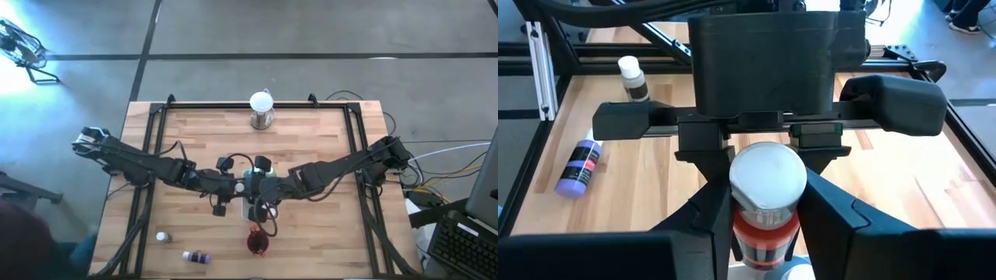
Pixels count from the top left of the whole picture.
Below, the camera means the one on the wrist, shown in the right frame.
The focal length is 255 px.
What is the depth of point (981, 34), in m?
2.483
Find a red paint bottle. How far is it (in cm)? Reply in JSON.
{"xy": [766, 226], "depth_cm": 9.4}
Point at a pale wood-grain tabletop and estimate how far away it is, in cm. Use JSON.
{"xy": [871, 179], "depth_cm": 41.0}
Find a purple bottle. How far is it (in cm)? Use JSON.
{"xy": [577, 164], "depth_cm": 33.8}
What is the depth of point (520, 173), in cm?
35.3
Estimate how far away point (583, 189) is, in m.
0.336
